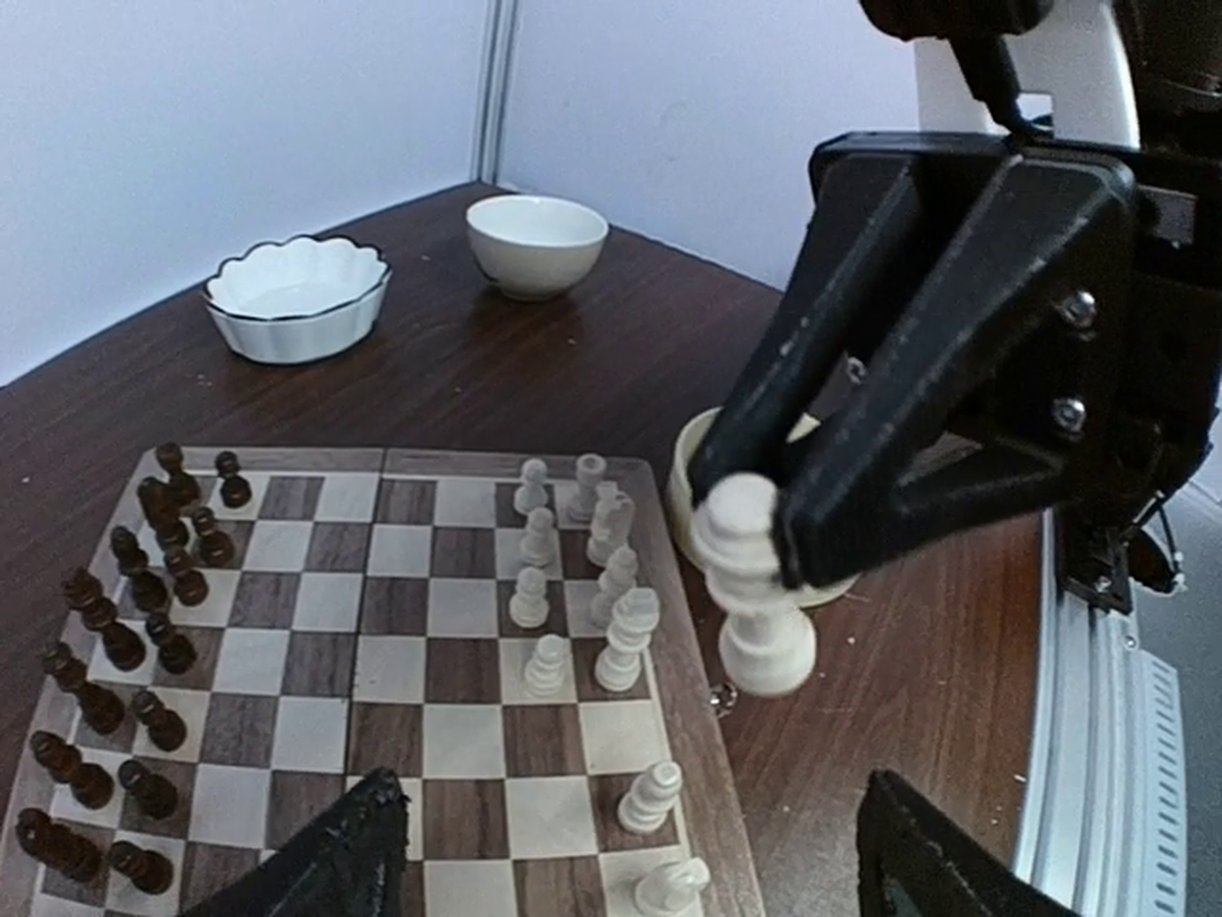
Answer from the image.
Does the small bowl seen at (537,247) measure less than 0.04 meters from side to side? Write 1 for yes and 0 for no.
0
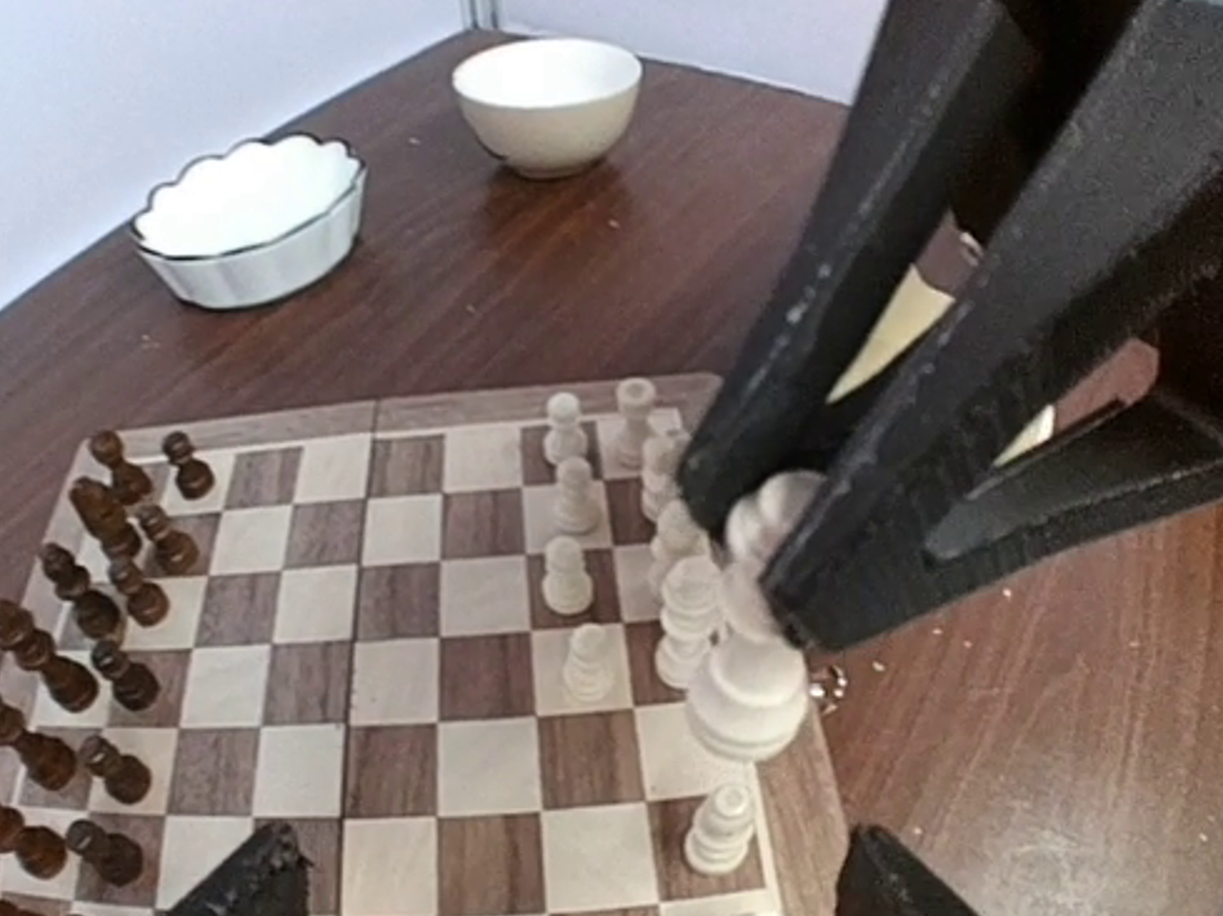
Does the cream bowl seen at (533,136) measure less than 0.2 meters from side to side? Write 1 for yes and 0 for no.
1
